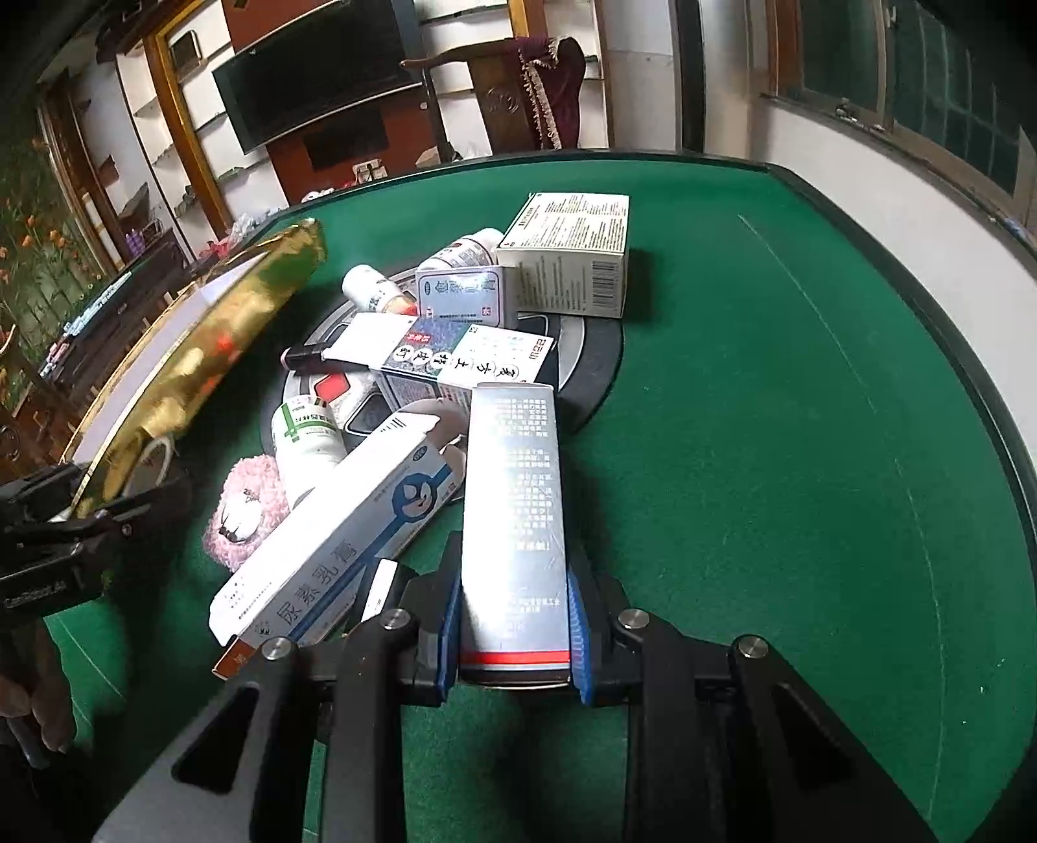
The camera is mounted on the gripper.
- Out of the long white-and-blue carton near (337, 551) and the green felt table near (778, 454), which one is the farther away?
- The green felt table is further away.
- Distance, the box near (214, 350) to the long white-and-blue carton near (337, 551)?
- My estimate is 16.4 centimetres.
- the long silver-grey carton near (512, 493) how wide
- It measures about 2.7 centimetres.
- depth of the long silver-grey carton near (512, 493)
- About 11.4 centimetres from the camera.
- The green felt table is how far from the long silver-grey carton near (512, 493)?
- That's roughly 12.8 centimetres.
